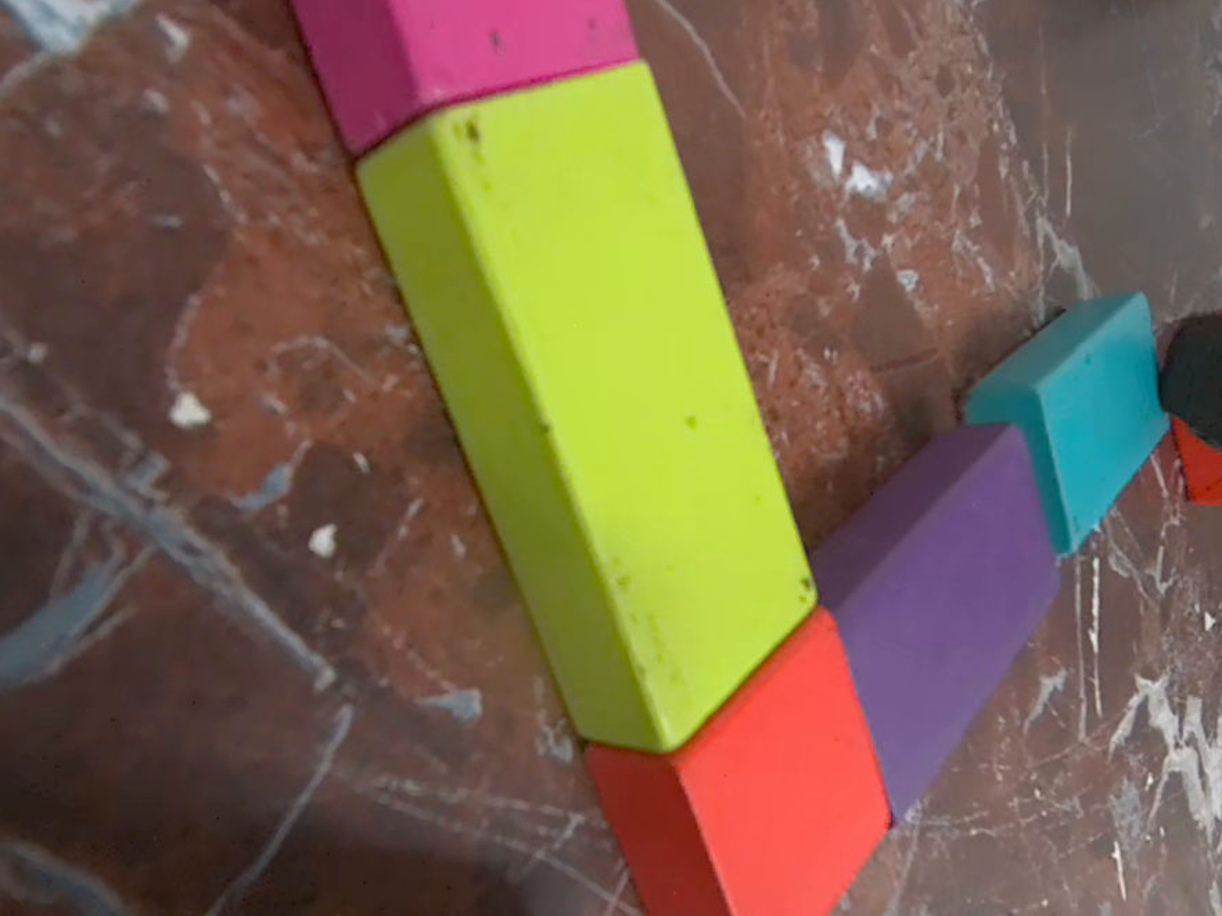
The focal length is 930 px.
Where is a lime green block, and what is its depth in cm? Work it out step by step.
Position in the image: (528, 200)
Edge pixels: (492, 97), (717, 707)
Span in the image = sqrt((717 - 492)^2 + (707 - 97)^2) = 650 px
Actual span: about 5.9 cm
Depth = focal length * actual span / span in the image = 930 * 5.9 / 650 = 8.4 cm
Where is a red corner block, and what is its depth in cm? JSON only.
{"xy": [750, 818], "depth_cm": 9.9}
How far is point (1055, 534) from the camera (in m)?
0.159
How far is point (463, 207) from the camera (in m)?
0.080
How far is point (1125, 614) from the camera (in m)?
0.213
